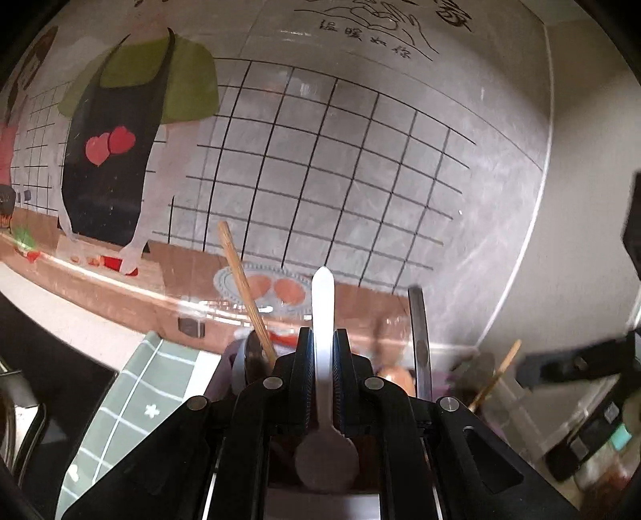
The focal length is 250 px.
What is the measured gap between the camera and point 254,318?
0.136 m

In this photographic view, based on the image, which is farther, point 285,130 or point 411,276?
point 411,276

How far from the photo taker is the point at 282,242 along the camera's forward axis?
229 mm

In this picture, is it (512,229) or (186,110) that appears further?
(512,229)

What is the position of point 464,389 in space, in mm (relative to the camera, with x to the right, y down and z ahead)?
(108, 90, 146)

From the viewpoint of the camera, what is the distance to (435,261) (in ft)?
0.835

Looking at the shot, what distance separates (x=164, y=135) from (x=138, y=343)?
228 mm

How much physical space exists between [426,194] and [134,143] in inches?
12.01

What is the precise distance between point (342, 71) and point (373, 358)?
1.021 ft

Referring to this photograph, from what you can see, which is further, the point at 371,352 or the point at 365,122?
the point at 371,352

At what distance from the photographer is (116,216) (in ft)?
0.641

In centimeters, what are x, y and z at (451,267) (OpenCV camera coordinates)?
(15.2, -0.4, 25.9)

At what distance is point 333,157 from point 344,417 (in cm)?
20.1

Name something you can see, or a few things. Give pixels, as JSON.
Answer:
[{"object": "metal spoon", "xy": [322, 316]}]

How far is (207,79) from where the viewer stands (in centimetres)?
15.8

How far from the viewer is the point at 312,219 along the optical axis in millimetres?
224

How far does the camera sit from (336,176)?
0.689 ft

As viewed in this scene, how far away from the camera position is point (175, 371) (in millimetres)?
209
